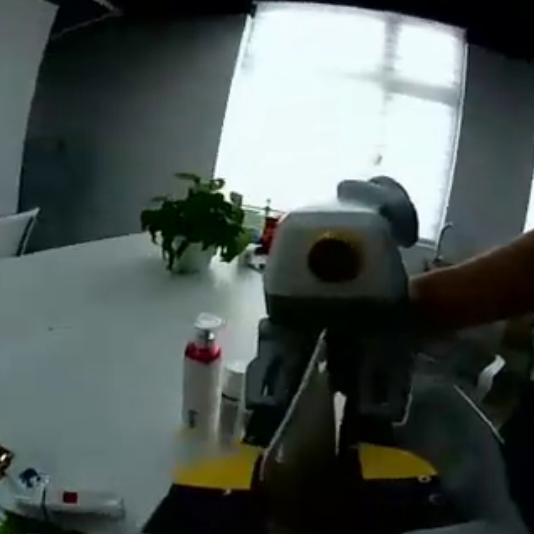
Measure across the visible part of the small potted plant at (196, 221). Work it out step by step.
True size ≈ 28.0 cm
Endpoints: (160, 244), (230, 201)
Size in pixels = sqrt((230 - 160)^2 + (244 - 201)^2) = 82 px
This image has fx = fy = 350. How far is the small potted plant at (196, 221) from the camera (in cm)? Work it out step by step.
Depth = focal length * true size / size in pixels = 350 * 28.0 / 82 = 119.5 cm
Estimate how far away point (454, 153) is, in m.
2.24
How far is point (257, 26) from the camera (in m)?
2.39
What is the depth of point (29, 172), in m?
2.98
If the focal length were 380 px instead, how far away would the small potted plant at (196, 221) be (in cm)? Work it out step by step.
Depth = focal length * true size / size in pixels = 380 * 28.0 / 82 = 129.8 cm
